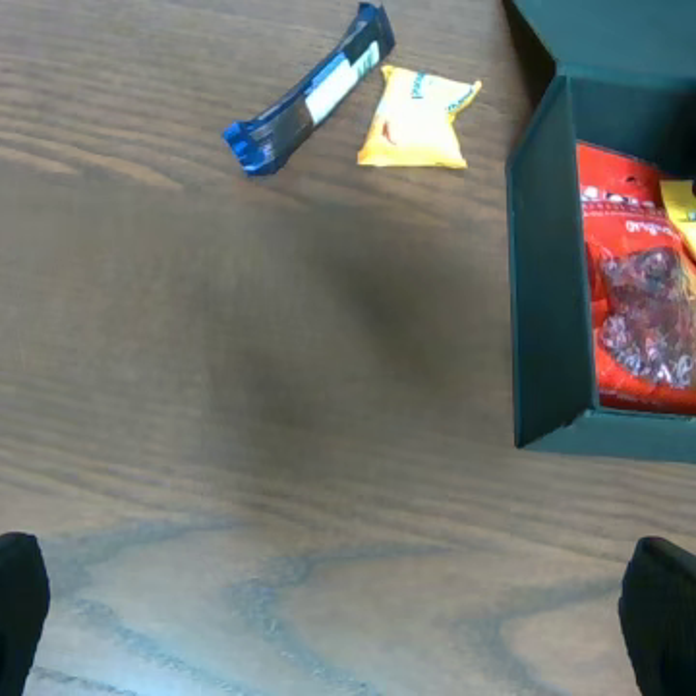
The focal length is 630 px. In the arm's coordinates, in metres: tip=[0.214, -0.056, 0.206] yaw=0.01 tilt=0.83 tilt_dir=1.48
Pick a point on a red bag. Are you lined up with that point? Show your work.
Red bag: pixel (654, 329)
Going straight down, the gripper lands at: (278, 582)
Offset right in the picture ≈ 0.183 m
Offset up in the picture ≈ 0.120 m
Picture right, in the arm's axes = (cos(yaw), sin(yaw)) = (cos(0.01), sin(0.01)) = (1.000, 0.010)
Picture up, in the arm's axes = (-sin(yaw), cos(yaw)) = (-0.010, 1.000)
Move = offset right * picture right + offset up * picture up = 0.183 * (1.000, 0.010) + 0.120 * (-0.010, 1.000) = (0.182, 0.122) m
Target = tip + move = (0.214, -0.056) + (0.182, 0.122) = (0.396, 0.066) m
Length of the move = sqrt(0.182^2 + 0.122^2) = 0.219 m
Lined up (within 0.02 m)? 0.219 >= 0.02, so no
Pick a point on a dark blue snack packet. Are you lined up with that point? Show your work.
Dark blue snack packet: pixel (261, 138)
Going straight down, the gripper lands at: (278, 582)
Offset right in the picture ≈ -0.018 m
Offset up in the picture ≈ 0.234 m
Picture right, in the arm's axes = (cos(yaw), sin(yaw)) = (cos(0.01), sin(0.01)) = (1.000, 0.010)
Picture up, in the arm's axes = (-sin(yaw), cos(yaw)) = (-0.010, 1.000)
Move = offset right * picture right + offset up * picture up = -0.018 * (1.000, 0.010) + 0.234 * (-0.010, 1.000) = (-0.020, 0.234) m
Target = tip + move = (0.214, -0.056) + (-0.020, 0.234) = (0.194, 0.178) m
Length of the move = sqrt((-0.020)^2 + 0.234^2) = 0.235 m
Lined up (within 0.02 m)? 0.235 >= 0.02, so no
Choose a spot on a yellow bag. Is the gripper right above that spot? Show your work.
Yellow bag: pixel (412, 142)
Going straight down, the gripper lands at: (278, 582)
Offset right in the picture ≈ 0.068 m
Offset up in the picture ≈ 0.240 m
Picture right, in the arm's axes = (cos(yaw), sin(yaw)) = (cos(0.01), sin(0.01)) = (1.000, 0.010)
Picture up, in the arm's axes = (-sin(yaw), cos(yaw)) = (-0.010, 1.000)
Move = offset right * picture right + offset up * picture up = 0.068 * (1.000, 0.010) + 0.240 * (-0.010, 1.000) = (0.066, 0.241) m
Target = tip + move = (0.214, -0.056) + (0.066, 0.241) = (0.280, 0.185) m
Length of the move = sqrt(0.066^2 + 0.241^2) = 0.250 m
Lined up (within 0.02 m)? 0.250 >= 0.02, so no
